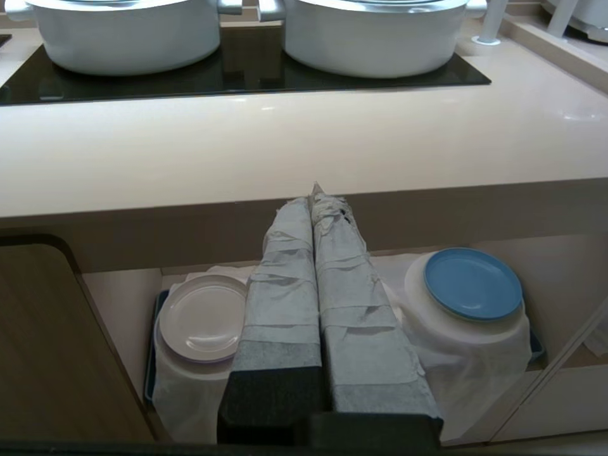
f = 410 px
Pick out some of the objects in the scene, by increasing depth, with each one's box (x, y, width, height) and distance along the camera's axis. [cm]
- silver cooking pot: [5, 0, 237, 76]; 61.2 cm
- silver cooking pot: [259, 0, 227, 78]; 61.3 cm
- white cloth: [153, 266, 101, 178]; 73.0 cm
- white cloth: [372, 254, 159, 188]; 80.3 cm
- white plate: [160, 275, 86, 87]; 80.4 cm
- dark blue tray: [529, 329, 16, 36]; 81.4 cm
- blue plate: [424, 248, 98, 73]; 86.7 cm

